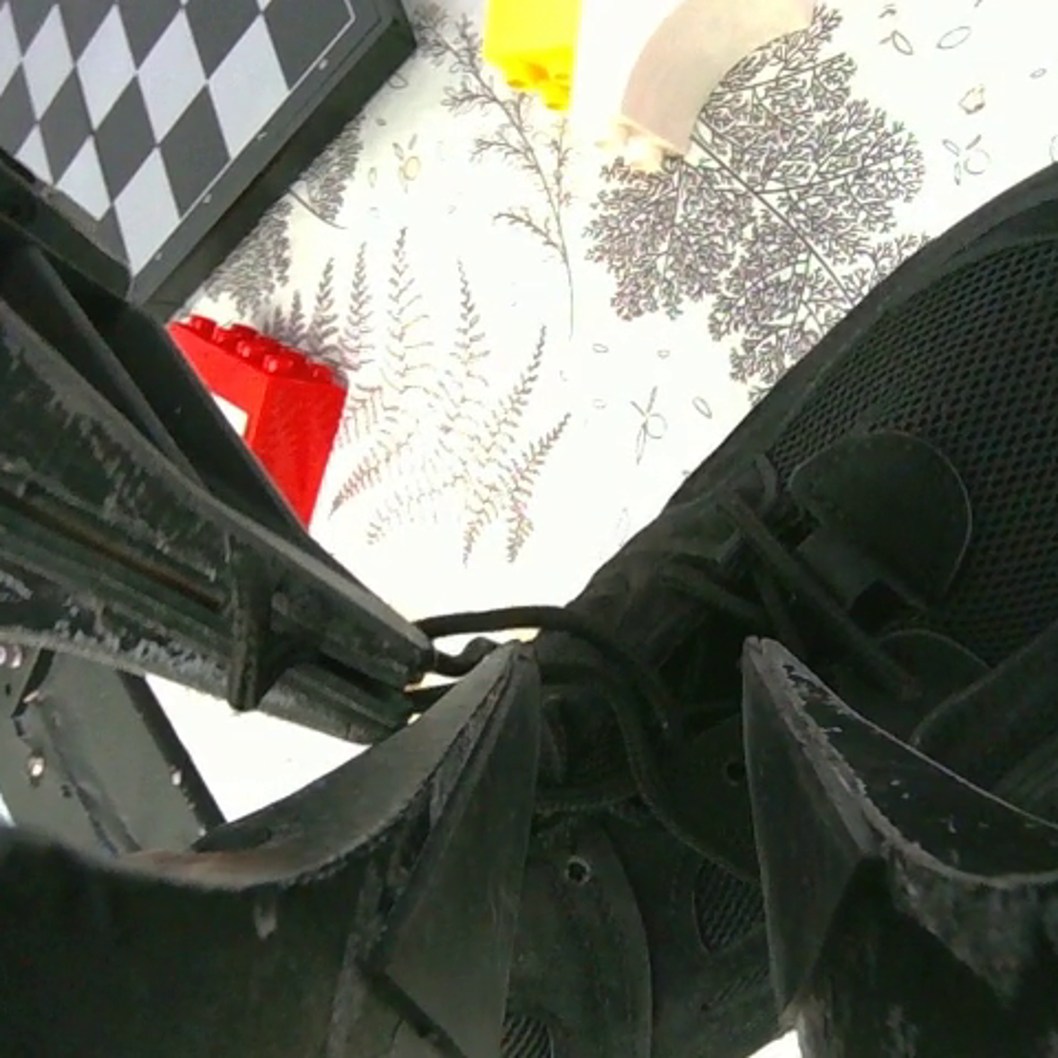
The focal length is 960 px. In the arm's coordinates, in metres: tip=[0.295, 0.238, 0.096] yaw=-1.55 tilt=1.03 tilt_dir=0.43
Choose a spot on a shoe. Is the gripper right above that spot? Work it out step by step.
Shoe: at (1008, 512)
Where the gripper would land: (673, 652)
Gap right in the image ≈ 0.051 m
Gap up in the image ≈ 0.022 m
Image right, in the arm's axes = (cos(yaw), sin(yaw)) = (cos(-1.55), sin(-1.55)) = (0.021, -1.000)
Image up, in the arm's axes = (-sin(yaw), cos(yaw)) = (1.000, 0.021)
Move = gap right × image right + gap up × image up = 0.051 × (0.021, -1.000) + 0.022 × (1.000, 0.021) = (0.023, -0.051) m
Goal = tip + move = (0.295, 0.238) + (0.023, -0.051) = (0.318, 0.187) m
Distance to move = √(0.023² + (-0.051)²) = 0.056 m
Lined up (within 0.02 m)? 0.056 ≥ 0.02, so no
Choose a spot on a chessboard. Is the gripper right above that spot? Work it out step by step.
Chessboard: at (164, 104)
Where the gripper would land: (673, 652)
Gap right in the image ≈ -0.260 m
Gap up in the image ≈ 0.191 m
Image right, in the arm's axes = (cos(yaw), sin(yaw)) = (cos(-1.55), sin(-1.55)) = (0.021, -1.000)
Image up, in the arm's axes = (-sin(yaw), cos(yaw)) = (1.000, 0.021)
Move = gap right × image right + gap up × image up = -0.260 × (0.021, -1.000) + 0.191 × (1.000, 0.021) = (0.186, 0.264) m
Goal = tip + move = (0.295, 0.238) + (0.186, 0.264) = (0.481, 0.502) m
Distance to move = √(0.186² + 0.264²) = 0.323 m
Lined up (within 0.02 m)? 0.323 ≥ 0.02, so no
